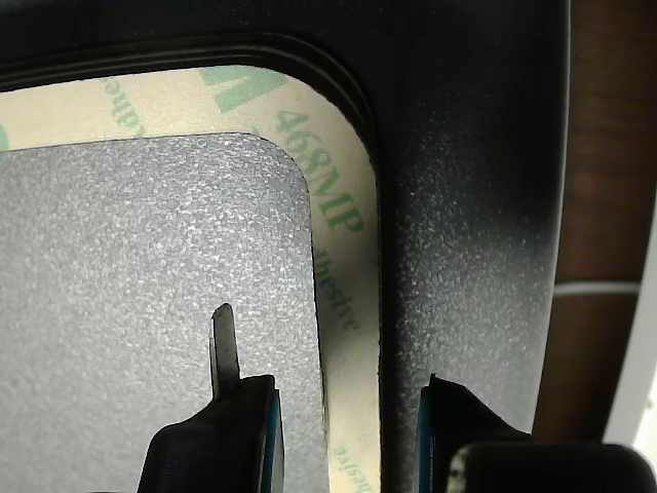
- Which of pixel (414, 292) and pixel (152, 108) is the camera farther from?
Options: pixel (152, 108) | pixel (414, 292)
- pixel (414, 292)
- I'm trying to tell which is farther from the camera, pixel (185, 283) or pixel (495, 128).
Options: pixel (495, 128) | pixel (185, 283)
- pixel (185, 283)
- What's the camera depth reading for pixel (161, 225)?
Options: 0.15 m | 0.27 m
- 0.15 m
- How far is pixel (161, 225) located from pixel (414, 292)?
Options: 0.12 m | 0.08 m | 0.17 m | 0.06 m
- 0.06 m
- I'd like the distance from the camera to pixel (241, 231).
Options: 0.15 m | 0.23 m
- 0.15 m
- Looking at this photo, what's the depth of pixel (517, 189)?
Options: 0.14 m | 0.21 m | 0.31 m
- 0.14 m
